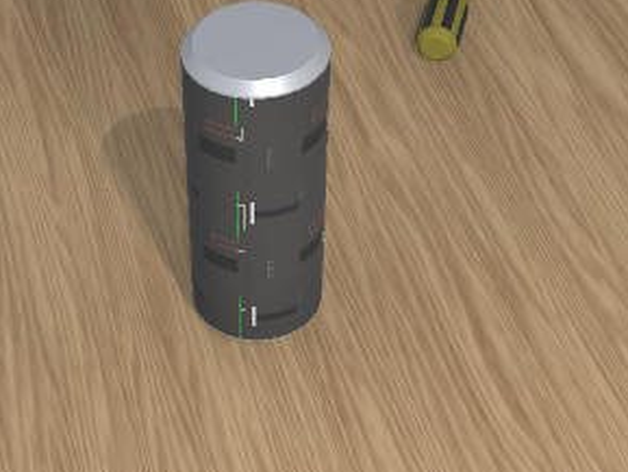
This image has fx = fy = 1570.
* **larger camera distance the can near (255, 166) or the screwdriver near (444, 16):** screwdriver
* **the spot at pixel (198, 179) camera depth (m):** 0.582
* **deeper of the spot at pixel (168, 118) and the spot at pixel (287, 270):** spot at pixel (168, 118)
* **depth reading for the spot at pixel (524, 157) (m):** 0.718
